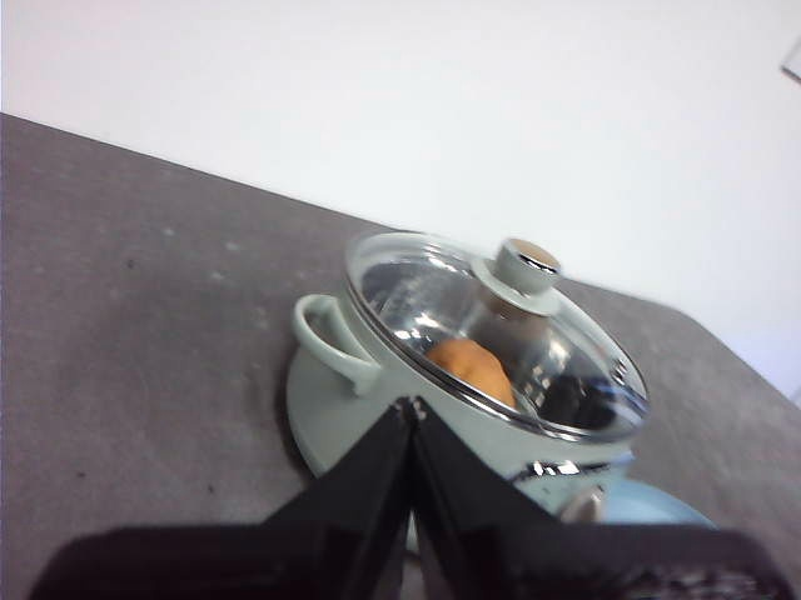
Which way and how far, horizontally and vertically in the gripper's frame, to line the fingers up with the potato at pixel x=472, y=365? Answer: right: 46 mm, down: 120 mm
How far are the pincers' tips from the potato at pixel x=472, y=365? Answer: ~292 mm
